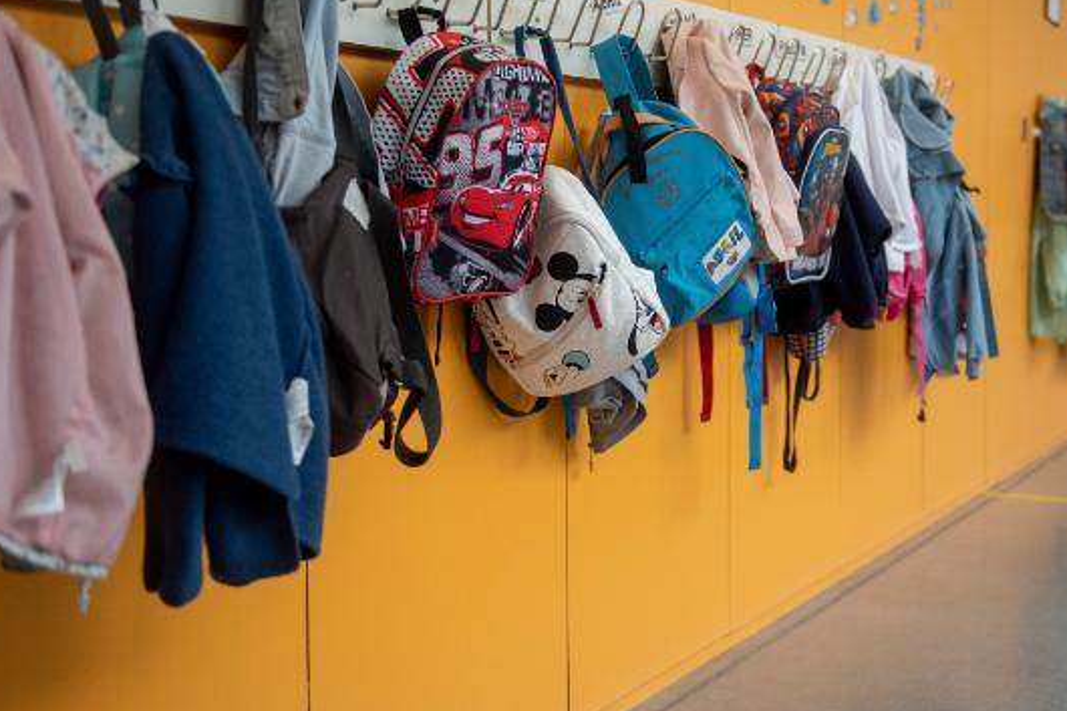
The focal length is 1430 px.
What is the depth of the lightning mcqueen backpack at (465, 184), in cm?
209.0
